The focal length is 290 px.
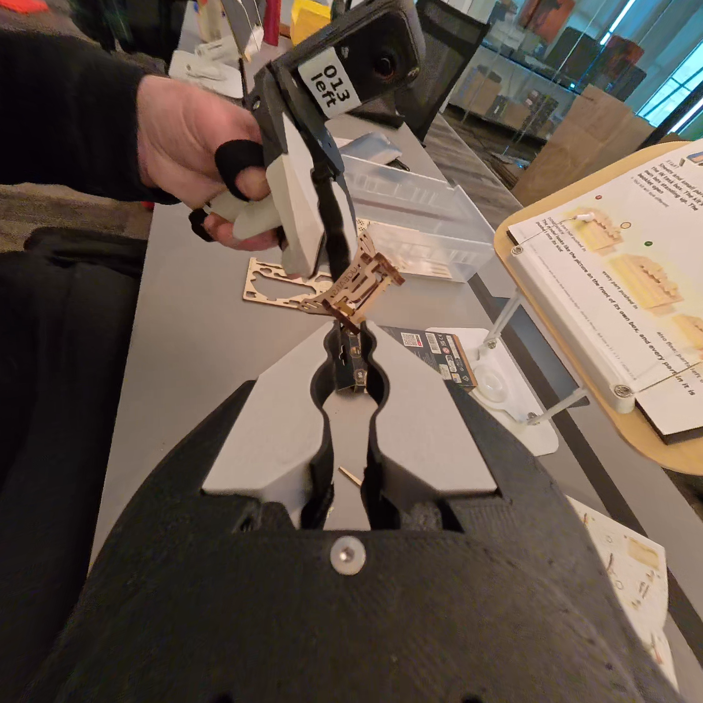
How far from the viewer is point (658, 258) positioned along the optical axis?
304 millimetres

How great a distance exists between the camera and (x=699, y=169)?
0.320 metres

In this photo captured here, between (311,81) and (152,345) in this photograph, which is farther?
(152,345)

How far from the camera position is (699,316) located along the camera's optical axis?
0.890 ft

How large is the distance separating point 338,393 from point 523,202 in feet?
11.984

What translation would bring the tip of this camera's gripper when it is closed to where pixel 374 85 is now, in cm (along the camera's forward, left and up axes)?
(5.0, -1.5, 16.8)

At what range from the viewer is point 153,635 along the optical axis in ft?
0.134

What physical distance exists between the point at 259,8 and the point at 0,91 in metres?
1.320

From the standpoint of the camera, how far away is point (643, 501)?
1.420 ft

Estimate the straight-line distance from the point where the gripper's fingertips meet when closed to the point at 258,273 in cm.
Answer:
34.2

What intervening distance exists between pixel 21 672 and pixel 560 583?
327 millimetres

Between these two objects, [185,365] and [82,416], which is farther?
[185,365]

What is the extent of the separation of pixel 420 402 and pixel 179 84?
251mm

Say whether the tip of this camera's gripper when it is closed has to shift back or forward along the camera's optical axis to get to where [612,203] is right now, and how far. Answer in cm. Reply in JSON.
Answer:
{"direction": "forward", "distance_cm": 19.5}

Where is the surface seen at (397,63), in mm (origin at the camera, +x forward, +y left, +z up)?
(189, -30, 184)

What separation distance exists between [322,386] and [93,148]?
0.256 meters

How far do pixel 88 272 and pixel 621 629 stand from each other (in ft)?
1.691

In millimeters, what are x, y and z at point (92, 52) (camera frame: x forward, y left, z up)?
(196, 172, 198)

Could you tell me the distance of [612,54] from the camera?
410.8cm

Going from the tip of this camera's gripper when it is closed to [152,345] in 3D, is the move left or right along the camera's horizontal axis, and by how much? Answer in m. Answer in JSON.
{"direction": "left", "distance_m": 0.223}

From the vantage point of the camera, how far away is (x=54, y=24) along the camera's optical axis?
2099 mm

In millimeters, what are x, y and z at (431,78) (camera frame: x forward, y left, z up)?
(1306, -354, 1207)

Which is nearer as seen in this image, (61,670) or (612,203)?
(61,670)

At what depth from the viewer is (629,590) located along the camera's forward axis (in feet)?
1.096

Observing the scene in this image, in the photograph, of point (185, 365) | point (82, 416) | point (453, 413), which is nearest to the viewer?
point (453, 413)

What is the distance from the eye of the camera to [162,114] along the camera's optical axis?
18.9cm

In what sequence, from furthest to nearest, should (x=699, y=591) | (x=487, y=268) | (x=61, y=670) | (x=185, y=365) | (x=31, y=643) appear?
1. (x=487, y=268)
2. (x=699, y=591)
3. (x=185, y=365)
4. (x=31, y=643)
5. (x=61, y=670)
